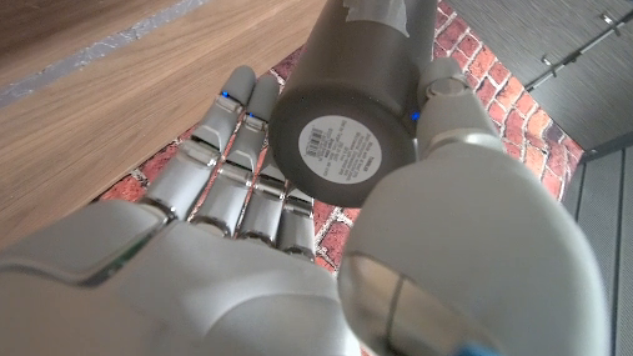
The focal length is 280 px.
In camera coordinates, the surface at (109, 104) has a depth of 33.3 centimetres.
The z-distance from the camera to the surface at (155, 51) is 33.8 centimetres.
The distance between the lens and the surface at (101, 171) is 41.2 centimetres.
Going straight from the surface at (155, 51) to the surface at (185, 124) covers 20.0 centimetres.
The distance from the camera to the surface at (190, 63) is 40.9 centimetres.
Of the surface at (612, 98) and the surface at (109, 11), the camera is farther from the surface at (612, 98).
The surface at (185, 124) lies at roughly 52.4 centimetres from the camera.
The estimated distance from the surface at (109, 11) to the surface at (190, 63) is 15.4 centimetres.
